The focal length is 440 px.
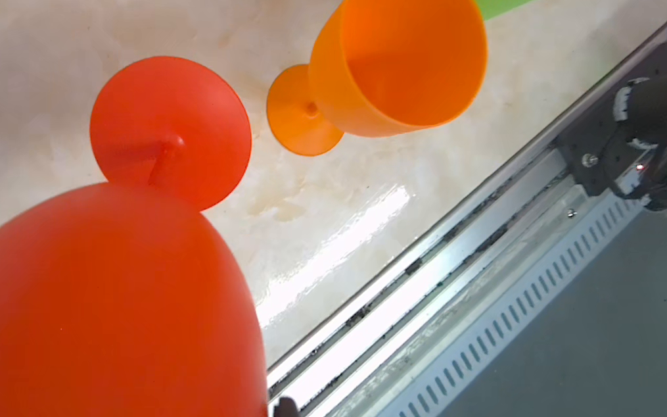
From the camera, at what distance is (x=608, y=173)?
49.7cm

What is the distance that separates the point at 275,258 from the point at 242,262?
28 mm

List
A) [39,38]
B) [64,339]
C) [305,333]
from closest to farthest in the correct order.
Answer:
[64,339]
[39,38]
[305,333]

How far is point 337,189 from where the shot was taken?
0.39 m

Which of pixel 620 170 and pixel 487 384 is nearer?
pixel 487 384

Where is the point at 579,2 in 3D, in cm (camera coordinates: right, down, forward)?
(25.5, -20.6, 50.0)

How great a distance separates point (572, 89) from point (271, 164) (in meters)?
0.34

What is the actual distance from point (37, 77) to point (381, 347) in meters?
0.35

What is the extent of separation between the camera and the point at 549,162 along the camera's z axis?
19.13 inches

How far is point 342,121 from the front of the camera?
252 mm

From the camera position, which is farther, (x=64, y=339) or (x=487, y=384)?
(x=487, y=384)

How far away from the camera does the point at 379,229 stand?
40.9 cm

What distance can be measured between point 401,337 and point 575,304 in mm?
197

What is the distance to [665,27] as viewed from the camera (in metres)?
0.55

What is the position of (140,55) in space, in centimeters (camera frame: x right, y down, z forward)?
(-15.4, -11.3, 32.1)

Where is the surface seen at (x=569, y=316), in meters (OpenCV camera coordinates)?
(0.228, 0.098, 0.493)

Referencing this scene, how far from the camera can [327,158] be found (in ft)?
1.27

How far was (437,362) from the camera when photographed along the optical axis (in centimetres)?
43.1

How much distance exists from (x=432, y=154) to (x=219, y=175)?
301mm

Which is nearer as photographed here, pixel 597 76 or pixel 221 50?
pixel 221 50

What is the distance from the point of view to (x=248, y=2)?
0.35 meters

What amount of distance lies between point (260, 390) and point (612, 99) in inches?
21.00

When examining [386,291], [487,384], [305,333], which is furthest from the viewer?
[487,384]
